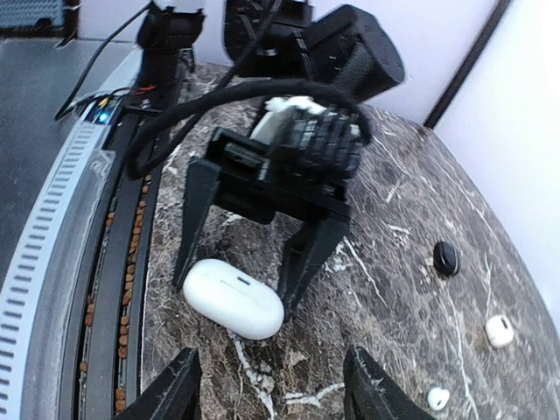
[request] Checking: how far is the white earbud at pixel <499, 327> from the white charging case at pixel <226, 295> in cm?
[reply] about 37 centimeters
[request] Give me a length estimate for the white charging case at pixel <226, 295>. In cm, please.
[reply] about 6 centimeters
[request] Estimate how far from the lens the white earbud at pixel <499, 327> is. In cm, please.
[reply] about 30 centimeters
